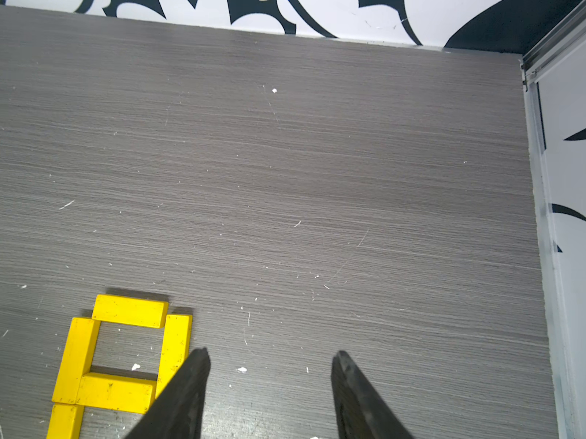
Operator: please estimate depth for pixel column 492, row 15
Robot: 39.7 cm
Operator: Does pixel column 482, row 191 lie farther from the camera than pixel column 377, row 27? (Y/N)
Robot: N
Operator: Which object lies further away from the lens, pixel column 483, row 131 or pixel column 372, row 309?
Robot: pixel column 483, row 131
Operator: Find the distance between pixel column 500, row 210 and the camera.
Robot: 36.2 cm
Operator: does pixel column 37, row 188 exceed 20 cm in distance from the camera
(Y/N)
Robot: Y
